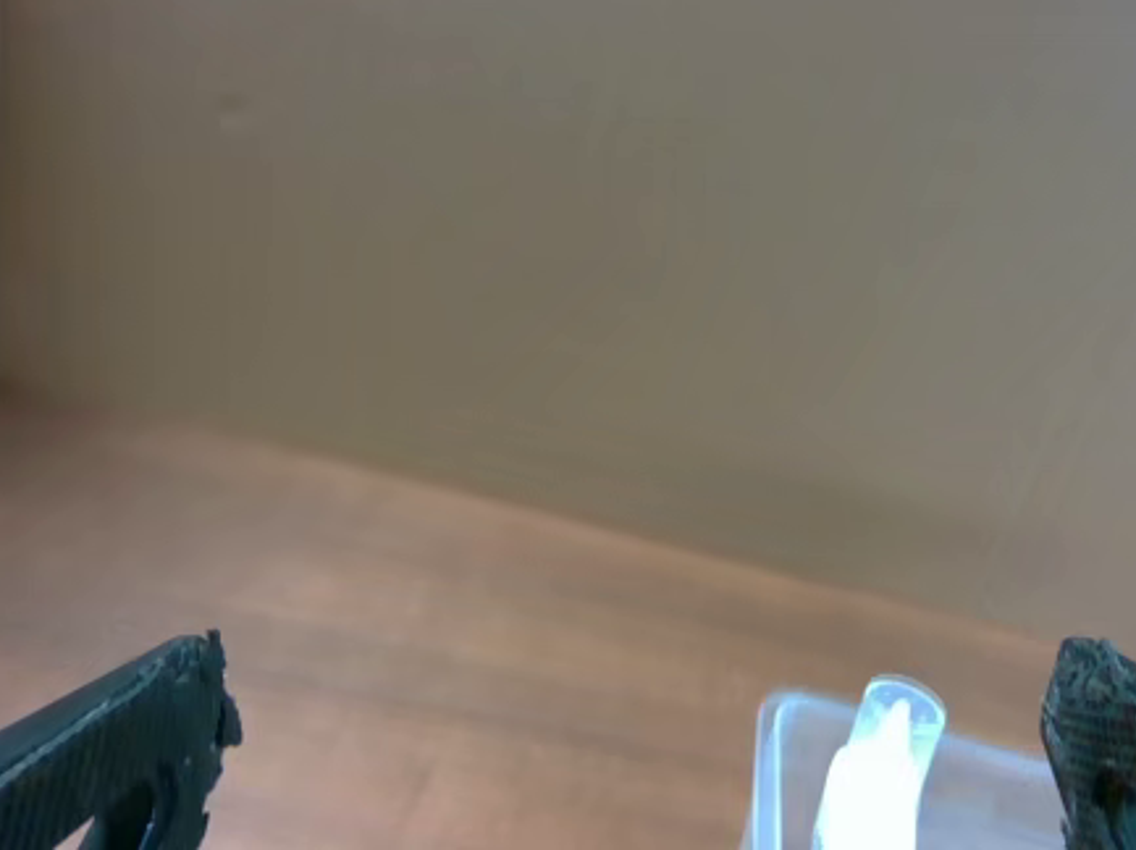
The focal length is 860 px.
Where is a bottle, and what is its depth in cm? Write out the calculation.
Pixel: (882, 743)
Endpoints: (836, 758), (925, 780)
Span in pixels = √((925 − 836)² + (780 − 758)²) = 92 px
Actual span ≈ 3.2 cm
Distance from the camera = focal length × actual span ÷ span in pixels = 860 × 3.2 ÷ 92 = 29.9 cm
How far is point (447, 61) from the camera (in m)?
0.575
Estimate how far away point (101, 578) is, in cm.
49.5
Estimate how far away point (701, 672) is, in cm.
54.0
